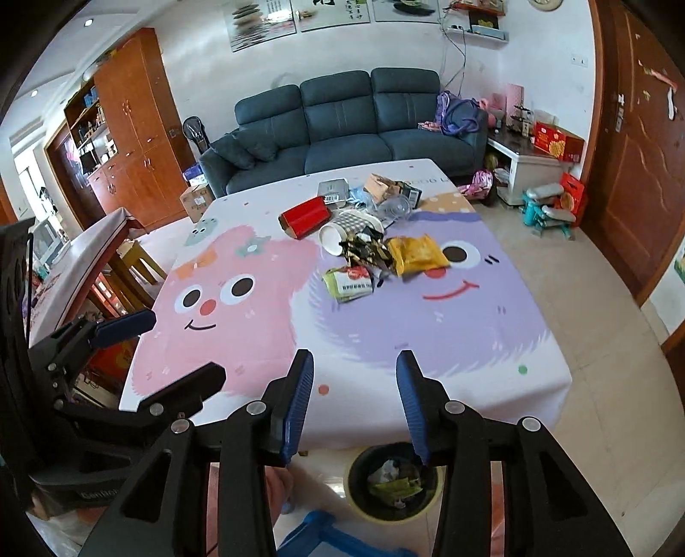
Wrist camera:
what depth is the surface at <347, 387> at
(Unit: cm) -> Approx. 28.8 centimetres
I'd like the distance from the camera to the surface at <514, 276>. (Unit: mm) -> Approx. 362 millimetres
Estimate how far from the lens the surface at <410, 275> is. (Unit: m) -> Approx. 0.381 metres
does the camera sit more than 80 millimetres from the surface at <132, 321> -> Yes
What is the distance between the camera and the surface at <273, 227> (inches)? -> Approx. 19.4 inches
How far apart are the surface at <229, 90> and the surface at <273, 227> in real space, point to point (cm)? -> Approx. 237.8 centimetres
